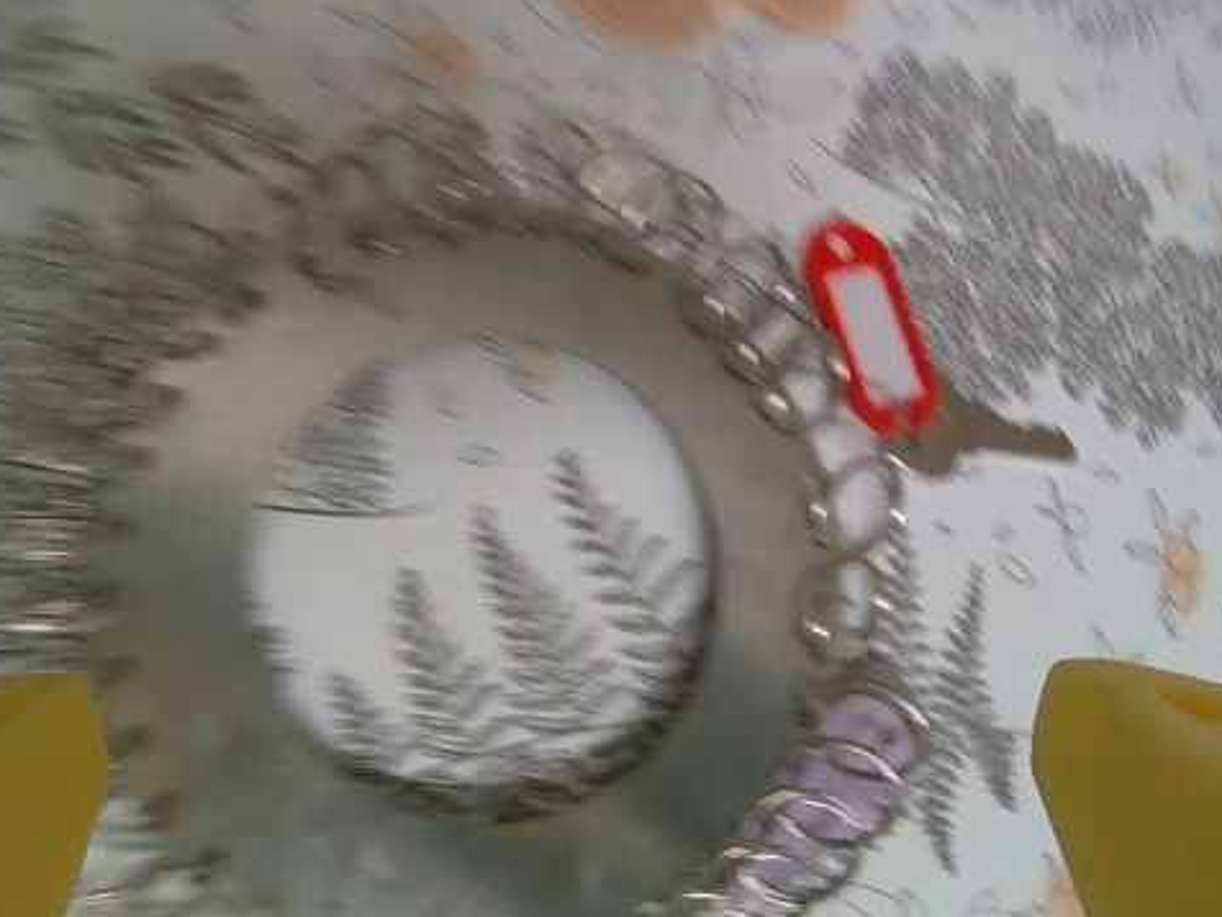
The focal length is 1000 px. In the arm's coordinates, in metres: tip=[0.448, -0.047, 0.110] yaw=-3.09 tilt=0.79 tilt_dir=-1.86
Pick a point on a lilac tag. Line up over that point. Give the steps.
Lilac tag: at (825, 815)
Spot straight below the gripper: (403, 676)
Error right in the image ≈ 0.084 m
Error up in the image ≈ -0.028 m
Image right, in the arm's axes = (cos(yaw), sin(yaw)) = (cos(-3.09), sin(-3.09)) = (-0.999, -0.052)
Image up, in the arm's axes = (-sin(yaw), cos(yaw)) = (0.052, -0.999)
Move = error right × image right + error up × image up = 0.084 × (-0.999, -0.052) + (-0.028) × (0.052, -0.999) = (-0.085, 0.024) m
Target = tip + move = (0.448, -0.047) + (-0.085, 0.024) = (0.363, -0.023) m
Distance to move = √((-0.085)² + 0.024²) = 0.088 m
Lined up to begin with (within 0.02 m)? 0.088 ≥ 0.02, so no
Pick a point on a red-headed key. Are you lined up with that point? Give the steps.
Red-headed key: at (869, 324)
Spot straight below the gripper: (403, 676)
Error right in the image ≈ 0.101 m
Error up in the image ≈ 0.072 m
Image right, in the arm's axes = (cos(yaw), sin(yaw)) = (cos(-3.09), sin(-3.09)) = (-0.999, -0.052)
Image up, in the arm's axes = (-sin(yaw), cos(yaw)) = (0.052, -0.999)
Move = error right × image right + error up × image up = 0.101 × (-0.999, -0.052) + 0.072 × (0.052, -0.999) = (-0.097, -0.077) m
Target = tip + move = (0.448, -0.047) + (-0.097, -0.077) = (0.351, -0.124) m
Distance to move = √((-0.097)² + (-0.077)²) = 0.124 m
Lined up (within 0.02 m)? 0.124 ≥ 0.02, so no
